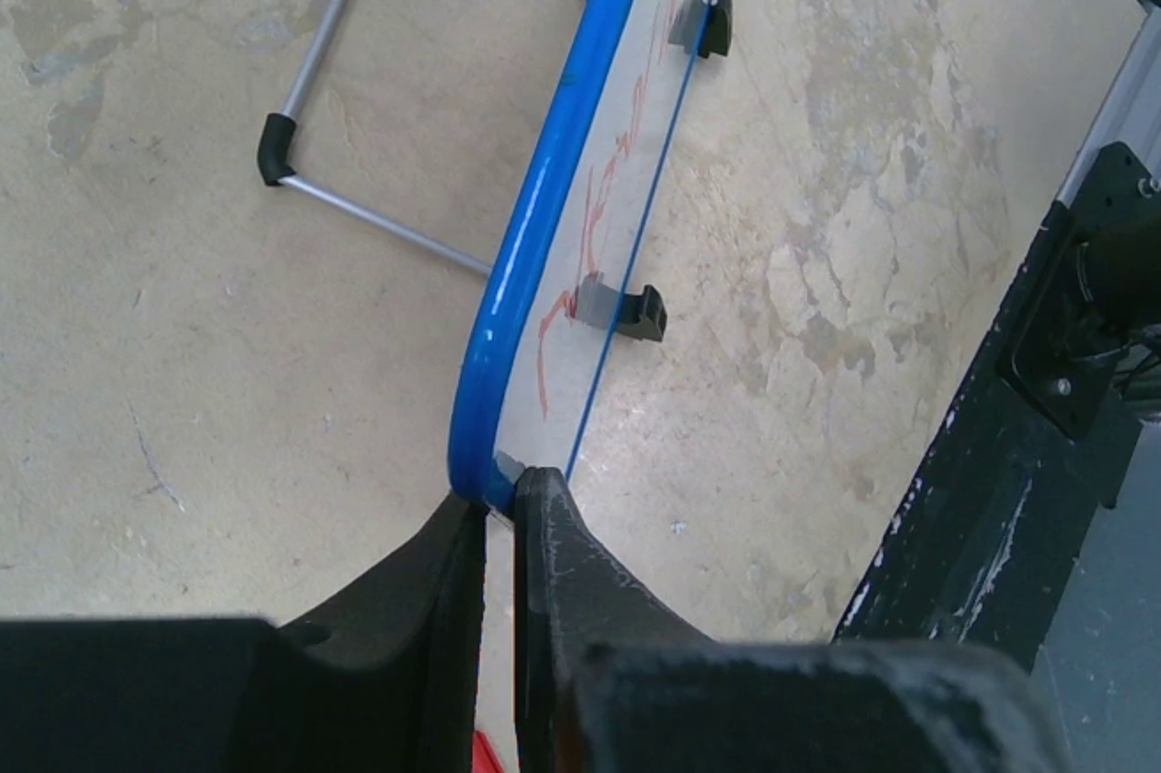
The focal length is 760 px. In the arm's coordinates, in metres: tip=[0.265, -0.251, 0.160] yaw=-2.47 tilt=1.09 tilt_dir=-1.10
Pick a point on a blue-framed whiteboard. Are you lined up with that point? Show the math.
Blue-framed whiteboard: pixel (514, 342)
Going straight down, the gripper lands at: (391, 499)
Error right in the picture ≈ -0.019 m, ignoring height (the point only appears right of the landing spot because of the viewpoint)
Error up in the picture ≈ 0.014 m
Picture right, in the arm's axes = (cos(yaw), sin(yaw)) = (cos(-2.47), sin(-2.47)) = (-0.783, -0.622)
Picture up, in the arm's axes = (-sin(yaw), cos(yaw)) = (0.622, -0.783)
Move = error right × picture right + error up × picture up = -0.019 × (-0.783, -0.622) + 0.014 × (0.622, -0.783) = (0.024, 0.001) m
New position = tip + move = (0.265, -0.251) + (0.024, 0.001) = (0.289, -0.250) m
Distance to move = √(0.024² + 0.001²) = 0.024 m
Lined up (within 0.02 m)? 0.024 ≥ 0.02, so no
